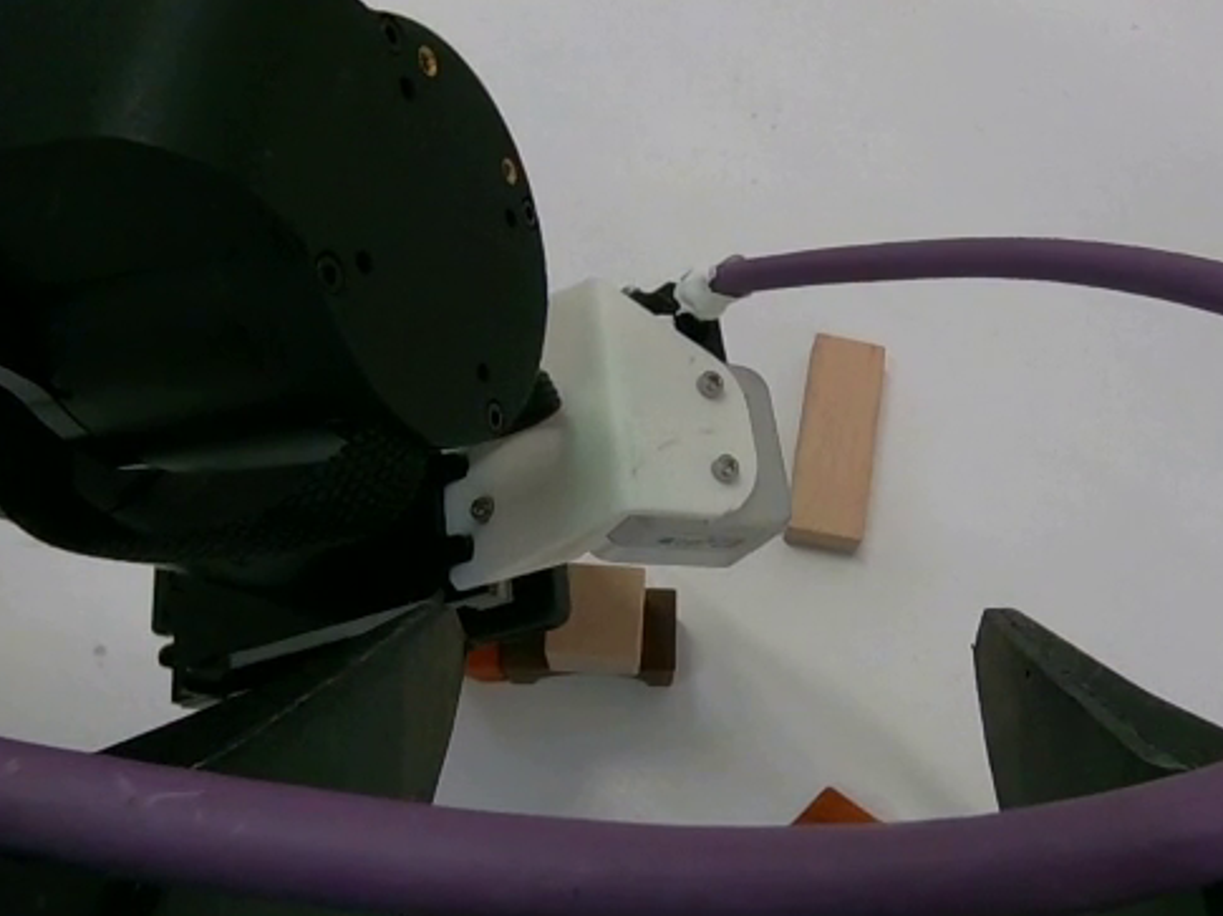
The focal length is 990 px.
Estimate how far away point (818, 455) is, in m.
0.394
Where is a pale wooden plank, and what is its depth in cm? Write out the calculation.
Pixel: (833, 440)
Endpoints: (798, 439), (876, 449)
Apparent span = √((876 − 798)² + (449 − 439)²) = 79 px
True span ≈ 3.1 cm
Distance = focal length × true span ÷ apparent span = 990 × 3.1 ÷ 79 = 38.8 cm
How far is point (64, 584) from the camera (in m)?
0.354
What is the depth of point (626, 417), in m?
0.193
